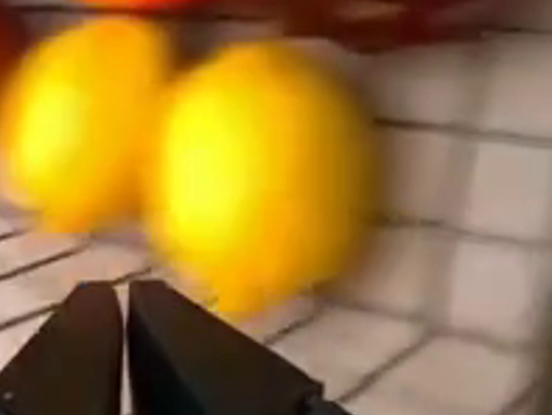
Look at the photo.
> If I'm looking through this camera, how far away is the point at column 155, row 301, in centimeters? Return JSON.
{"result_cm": 9.9}
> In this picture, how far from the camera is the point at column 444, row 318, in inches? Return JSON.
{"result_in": 9.6}
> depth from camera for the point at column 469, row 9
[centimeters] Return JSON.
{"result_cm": 21.3}
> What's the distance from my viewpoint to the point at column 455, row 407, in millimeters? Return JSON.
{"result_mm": 242}
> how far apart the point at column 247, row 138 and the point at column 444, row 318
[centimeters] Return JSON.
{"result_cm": 6.8}
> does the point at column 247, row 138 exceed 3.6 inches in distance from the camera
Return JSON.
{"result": true}
